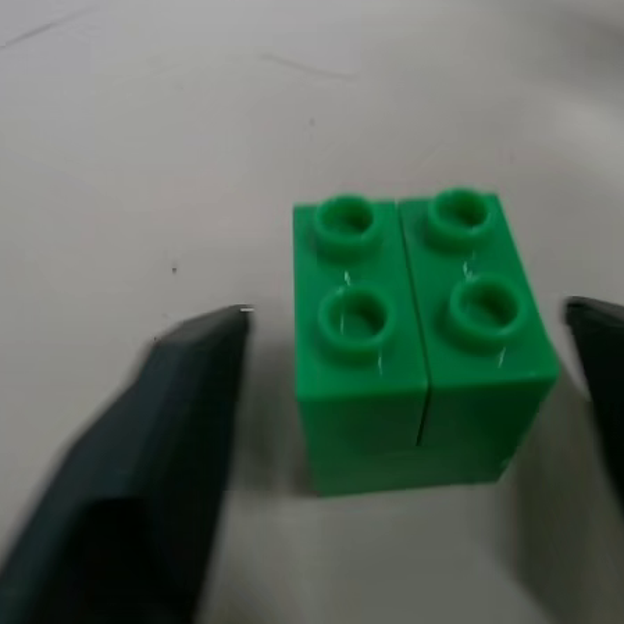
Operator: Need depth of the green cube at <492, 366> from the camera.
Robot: The green cube at <492, 366> sits 2.8 in from the camera.
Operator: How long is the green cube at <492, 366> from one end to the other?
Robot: At its longest, the green cube at <492, 366> measures roughly 1.6 in.
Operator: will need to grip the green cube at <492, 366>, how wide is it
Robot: The real-world width of the green cube at <492, 366> is close to 0.7 in.
